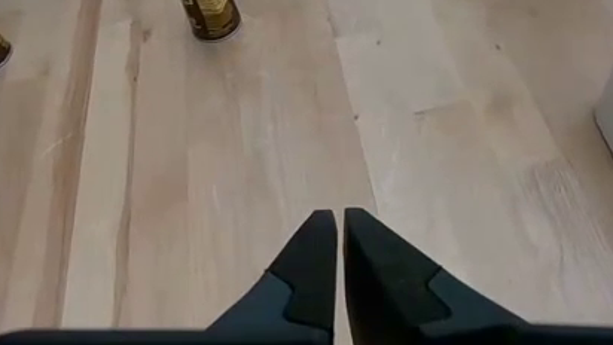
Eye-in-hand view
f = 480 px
Is the point at (445, 15) less than 800 millimeters away from where the picture was taken? Write 1 for yes and 0 for no. Answer: 1
Is the point at (448, 37) less than 800 millimeters away from where the picture was taken? Write 1 for yes and 0 for no. Answer: 1
Is the point at (461, 207) less than 200 millimeters away from where the picture was taken? Write 1 for yes and 0 for no. Answer: 0
Is the point at (518, 188) less than 200 millimeters away from where the picture was taken? Write 1 for yes and 0 for no. Answer: 0
Is the point at (488, 97) less than 930 millimeters away from where the picture was taken? Write 1 for yes and 0 for no. Answer: 1
Is the point at (591, 238) less than 170 millimeters away from where the picture was taken? Write 1 for yes and 0 for no. Answer: 0
The point at (320, 258) — depth? Answer: about 80 millimeters
